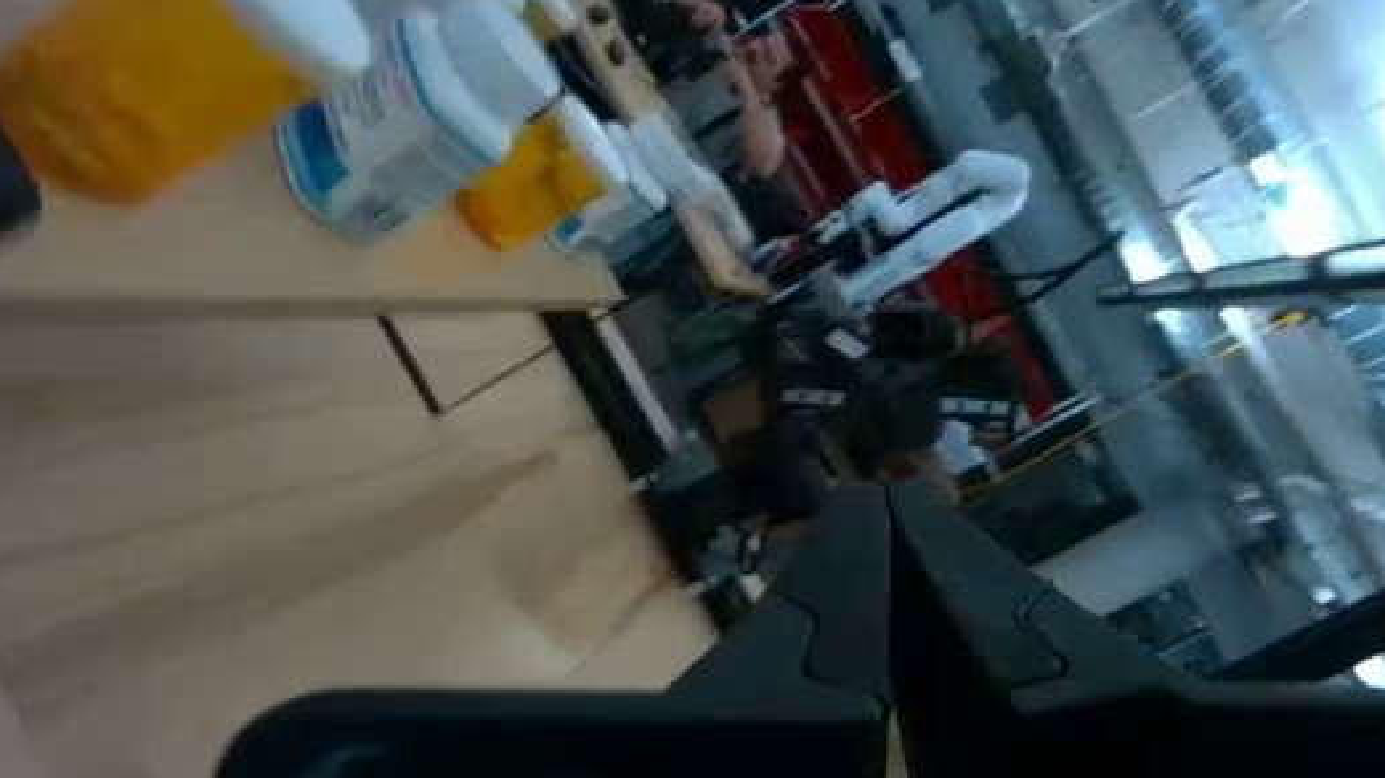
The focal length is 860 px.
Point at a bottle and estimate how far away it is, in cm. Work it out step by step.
Pixel: (407, 134)
Endpoints: (311, 214), (522, 24)
Span in pixels = sqrt((522 - 311)**2 + (214 - 24)**2) = 284 px
Physical span ~ 8.9 cm
Depth = focal length * physical span / span in pixels = 860 * 8.9 / 284 = 27.0 cm
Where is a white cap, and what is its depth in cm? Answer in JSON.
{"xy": [500, 62], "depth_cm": 26.2}
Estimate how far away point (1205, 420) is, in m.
4.62
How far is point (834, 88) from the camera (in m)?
4.39
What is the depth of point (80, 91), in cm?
17.7
